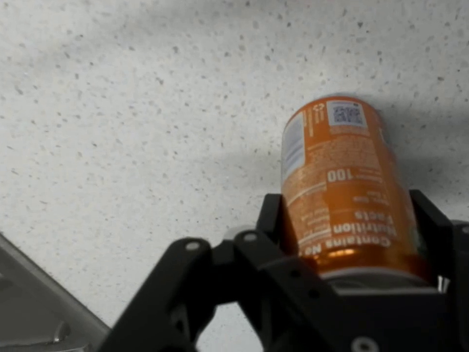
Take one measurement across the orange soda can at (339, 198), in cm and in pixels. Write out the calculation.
Real span ≈ 5.0 cm
Endpoints: (283, 212), (400, 184)
Apparent span = √((400 − 283)² + (212 − 184)²) = 120 px
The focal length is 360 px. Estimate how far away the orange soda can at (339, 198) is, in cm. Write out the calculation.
Distance from the camera = focal length × real span ÷ apparent span = 360 × 5.0 ÷ 120 = 15.0 cm
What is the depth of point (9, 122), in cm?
20.9
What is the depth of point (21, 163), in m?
0.229
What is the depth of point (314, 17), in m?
0.161
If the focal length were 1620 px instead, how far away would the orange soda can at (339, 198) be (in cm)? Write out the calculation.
Distance from the camera = focal length × real span ÷ apparent span = 1620 × 5.0 ÷ 120 = 67.5 cm
